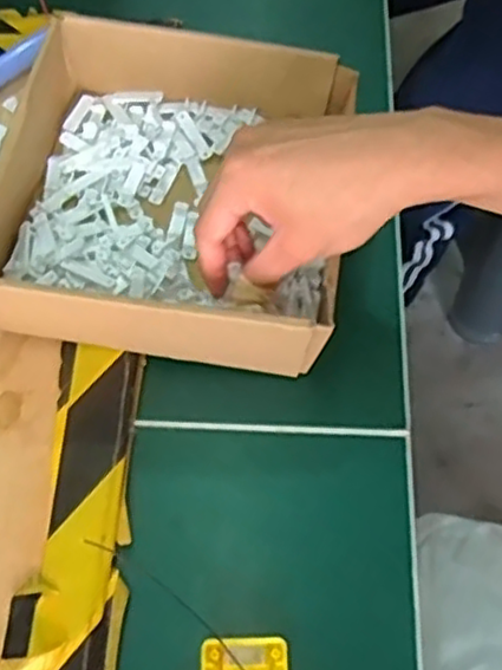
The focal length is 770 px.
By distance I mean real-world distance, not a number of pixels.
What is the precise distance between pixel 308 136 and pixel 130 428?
0.627 feet

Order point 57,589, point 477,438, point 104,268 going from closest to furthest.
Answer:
1. point 57,589
2. point 104,268
3. point 477,438

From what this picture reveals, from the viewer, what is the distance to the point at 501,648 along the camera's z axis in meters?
0.475

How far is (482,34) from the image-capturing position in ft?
2.796

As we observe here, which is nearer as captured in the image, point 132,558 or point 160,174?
point 132,558

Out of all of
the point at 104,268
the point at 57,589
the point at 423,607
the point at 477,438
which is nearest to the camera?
the point at 57,589

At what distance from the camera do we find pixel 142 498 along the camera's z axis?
439mm

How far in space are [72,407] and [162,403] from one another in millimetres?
53

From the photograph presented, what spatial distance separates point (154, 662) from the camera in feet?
1.316

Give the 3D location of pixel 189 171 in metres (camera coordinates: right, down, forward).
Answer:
(-0.042, -0.112, 0.528)

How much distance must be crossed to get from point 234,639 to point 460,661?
0.171 metres

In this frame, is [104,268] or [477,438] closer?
[104,268]

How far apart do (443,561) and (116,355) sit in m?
0.264

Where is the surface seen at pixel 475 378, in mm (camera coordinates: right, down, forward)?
(362, 70, 1256)

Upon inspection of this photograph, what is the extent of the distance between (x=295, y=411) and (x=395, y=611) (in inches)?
4.78

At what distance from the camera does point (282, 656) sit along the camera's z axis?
1.274 ft

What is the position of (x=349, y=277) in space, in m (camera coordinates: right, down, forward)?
(0.061, -0.036, 0.481)

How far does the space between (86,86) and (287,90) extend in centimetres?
14.3

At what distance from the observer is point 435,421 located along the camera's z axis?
1245 millimetres

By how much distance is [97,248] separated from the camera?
481 mm

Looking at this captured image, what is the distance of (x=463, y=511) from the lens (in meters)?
1.203

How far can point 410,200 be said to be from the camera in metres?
0.389

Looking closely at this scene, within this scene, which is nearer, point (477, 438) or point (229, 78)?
point (229, 78)
